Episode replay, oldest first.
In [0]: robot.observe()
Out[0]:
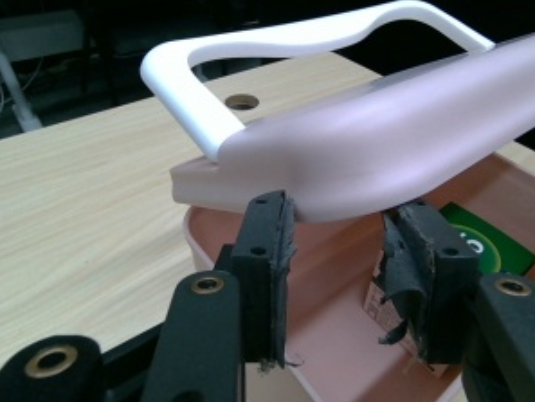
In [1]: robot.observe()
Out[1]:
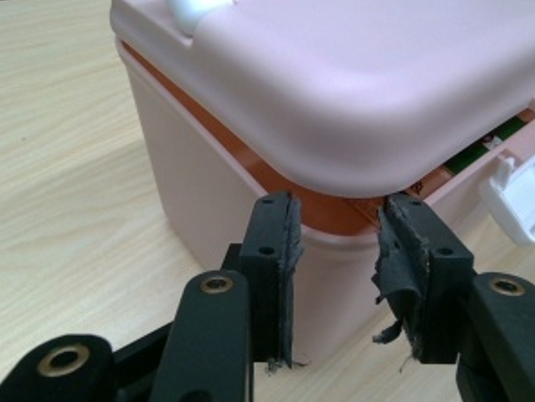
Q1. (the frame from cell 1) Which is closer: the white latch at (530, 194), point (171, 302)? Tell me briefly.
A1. The closer one is the white latch at (530, 194).

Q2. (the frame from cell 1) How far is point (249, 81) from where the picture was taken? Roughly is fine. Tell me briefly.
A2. It's 10 cm away.

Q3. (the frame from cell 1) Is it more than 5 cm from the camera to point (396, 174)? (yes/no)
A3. Yes.

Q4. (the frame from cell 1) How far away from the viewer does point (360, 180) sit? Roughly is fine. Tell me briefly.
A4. 9 cm or so.

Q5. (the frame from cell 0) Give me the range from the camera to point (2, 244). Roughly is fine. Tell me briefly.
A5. Point (2, 244) sits about 37 cm away.

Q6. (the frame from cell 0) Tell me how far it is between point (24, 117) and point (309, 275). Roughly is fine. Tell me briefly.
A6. It's about 163 cm.

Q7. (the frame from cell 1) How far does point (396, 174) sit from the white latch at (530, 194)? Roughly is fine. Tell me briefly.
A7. Best guess: 10 cm.

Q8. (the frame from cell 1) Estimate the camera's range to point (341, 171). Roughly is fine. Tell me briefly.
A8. 9 cm from the camera.

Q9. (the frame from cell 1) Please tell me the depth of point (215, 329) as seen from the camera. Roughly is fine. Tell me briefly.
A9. Roughly 6 cm from the viewpoint.

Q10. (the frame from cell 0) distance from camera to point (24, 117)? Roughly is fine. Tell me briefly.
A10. The depth is 160 cm.

